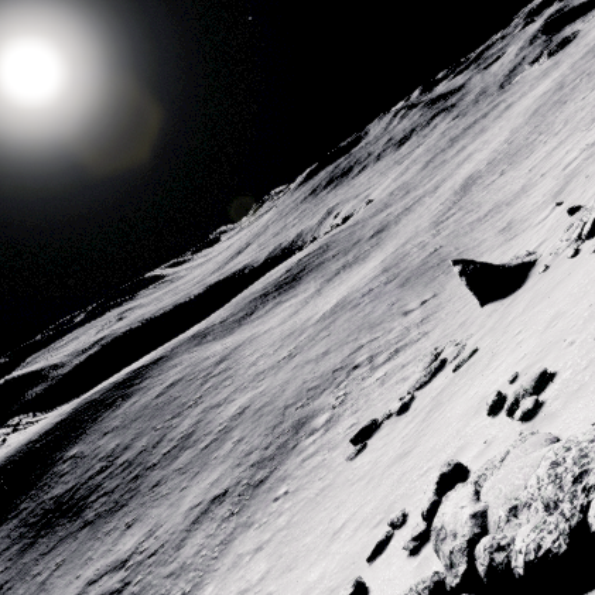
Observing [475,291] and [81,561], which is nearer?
[475,291]

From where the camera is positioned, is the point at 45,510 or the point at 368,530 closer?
the point at 368,530

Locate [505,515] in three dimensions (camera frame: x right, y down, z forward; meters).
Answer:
(2.33, 2.40, 5.36)

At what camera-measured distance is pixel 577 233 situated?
47.6 feet

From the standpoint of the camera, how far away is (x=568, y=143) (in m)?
32.9

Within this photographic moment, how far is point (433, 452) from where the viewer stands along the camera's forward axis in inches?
434

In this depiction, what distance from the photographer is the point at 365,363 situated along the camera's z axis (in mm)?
24618

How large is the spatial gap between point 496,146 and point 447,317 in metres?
40.6

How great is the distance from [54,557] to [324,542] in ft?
94.4

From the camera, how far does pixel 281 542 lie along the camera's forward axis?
1549 cm

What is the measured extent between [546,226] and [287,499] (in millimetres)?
17178

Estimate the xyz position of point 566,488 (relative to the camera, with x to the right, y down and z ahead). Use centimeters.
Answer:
(268, 187, 473)

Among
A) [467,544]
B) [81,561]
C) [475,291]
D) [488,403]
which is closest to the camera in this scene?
[467,544]

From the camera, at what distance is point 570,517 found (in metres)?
4.49

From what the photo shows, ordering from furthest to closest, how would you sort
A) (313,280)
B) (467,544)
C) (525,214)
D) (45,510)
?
(313,280), (45,510), (525,214), (467,544)

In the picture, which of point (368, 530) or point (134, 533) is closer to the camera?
point (368, 530)

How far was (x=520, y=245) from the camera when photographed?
23171 millimetres

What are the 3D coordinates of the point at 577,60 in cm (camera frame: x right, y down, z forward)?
(4869, -4136, 7394)

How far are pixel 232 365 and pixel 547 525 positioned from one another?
40089 mm

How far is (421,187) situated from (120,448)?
60.2 m

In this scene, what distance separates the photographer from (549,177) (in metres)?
30.0

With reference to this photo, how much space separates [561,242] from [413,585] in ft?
48.2

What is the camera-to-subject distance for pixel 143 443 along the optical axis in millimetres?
40013
